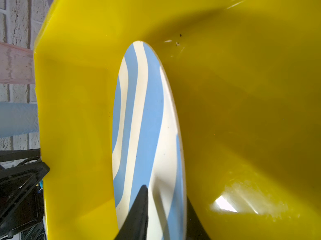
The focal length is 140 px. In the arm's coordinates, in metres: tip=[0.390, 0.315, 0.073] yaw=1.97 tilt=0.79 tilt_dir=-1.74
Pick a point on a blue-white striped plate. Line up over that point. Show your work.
Blue-white striped plate: pixel (143, 121)
Where the gripper would land: (159, 192)
Error right in the image ≈ -0.028 m
Error up in the image ≈ 0.043 m
Image right, in the arm's axes = (cos(yaw), sin(yaw)) = (cos(1.97), sin(1.97)) = (-0.389, 0.921)
Image up, in the arm's axes = (-sin(yaw), cos(yaw)) = (-0.921, -0.389)
Move = error right · image right + error up · image up = -0.028 · (-0.389, 0.921) + 0.043 · (-0.921, -0.389) = (-0.029, -0.043) m
Goal = tip + move = (0.390, 0.315) + (-0.029, -0.043) = (0.361, 0.272) m
Length of the move = √((-0.029)² + (-0.043)²) = 0.052 m
Already lined up (within 0.02 m)? 0.052 ≥ 0.02, so no
